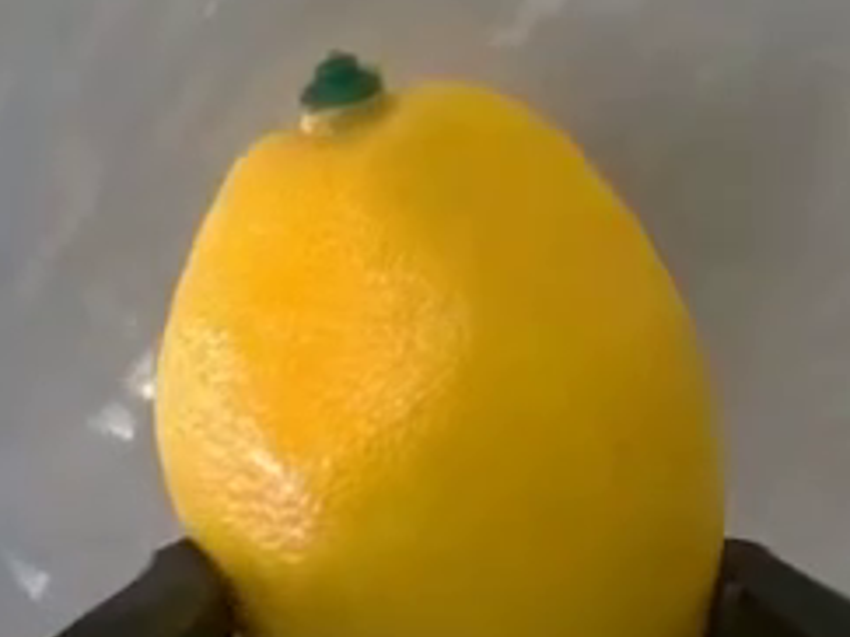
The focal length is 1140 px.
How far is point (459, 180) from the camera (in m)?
0.089
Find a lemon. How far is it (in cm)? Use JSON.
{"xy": [442, 442], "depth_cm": 8.7}
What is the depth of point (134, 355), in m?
0.133
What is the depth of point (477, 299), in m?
0.087
